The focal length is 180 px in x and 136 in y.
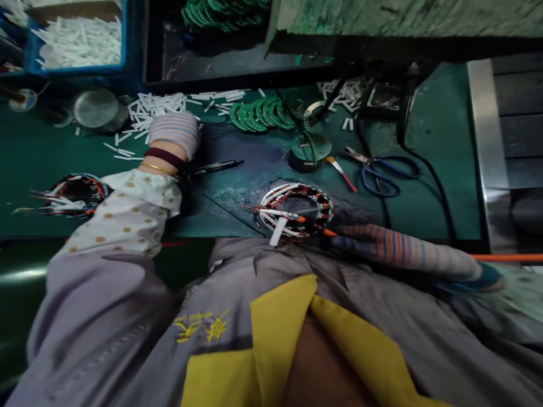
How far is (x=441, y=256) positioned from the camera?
233 millimetres

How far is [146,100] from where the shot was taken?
1.165 feet

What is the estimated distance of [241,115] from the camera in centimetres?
34.1

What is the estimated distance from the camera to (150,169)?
0.801 feet

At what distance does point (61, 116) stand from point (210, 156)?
1.253ft

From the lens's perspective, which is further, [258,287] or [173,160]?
[173,160]

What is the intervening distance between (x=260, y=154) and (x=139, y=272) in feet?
1.053

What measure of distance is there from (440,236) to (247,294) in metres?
0.376

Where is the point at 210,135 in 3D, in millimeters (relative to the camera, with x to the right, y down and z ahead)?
(-128, -189, 361)

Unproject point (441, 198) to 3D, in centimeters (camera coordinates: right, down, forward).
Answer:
(30.4, -1.3, 36.2)

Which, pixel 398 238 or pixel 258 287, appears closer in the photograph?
pixel 258 287

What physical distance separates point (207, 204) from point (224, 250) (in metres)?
0.198

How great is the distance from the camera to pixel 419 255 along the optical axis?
0.769ft

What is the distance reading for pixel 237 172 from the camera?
359 millimetres

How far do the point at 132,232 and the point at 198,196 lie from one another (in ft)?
0.492

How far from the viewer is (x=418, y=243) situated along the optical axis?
0.244 meters

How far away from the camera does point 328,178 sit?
35.7 centimetres

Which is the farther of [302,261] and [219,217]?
[219,217]

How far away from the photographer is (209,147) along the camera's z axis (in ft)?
1.183

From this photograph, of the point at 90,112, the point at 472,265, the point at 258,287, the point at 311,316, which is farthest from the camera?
the point at 90,112

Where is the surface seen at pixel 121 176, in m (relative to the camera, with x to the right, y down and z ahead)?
(-0.212, -0.050, 0.229)

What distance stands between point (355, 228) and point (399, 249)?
5.6cm

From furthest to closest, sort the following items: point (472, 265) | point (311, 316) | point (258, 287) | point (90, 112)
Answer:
point (90, 112), point (472, 265), point (258, 287), point (311, 316)
